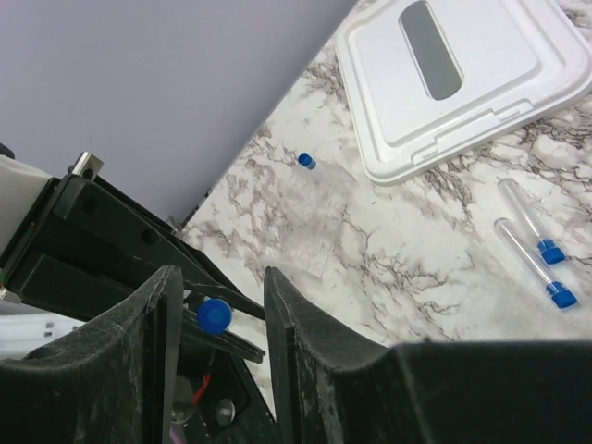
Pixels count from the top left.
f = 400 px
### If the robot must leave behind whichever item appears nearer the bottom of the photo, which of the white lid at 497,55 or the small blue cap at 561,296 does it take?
The white lid.

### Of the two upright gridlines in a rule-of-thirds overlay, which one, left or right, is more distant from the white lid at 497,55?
Left.

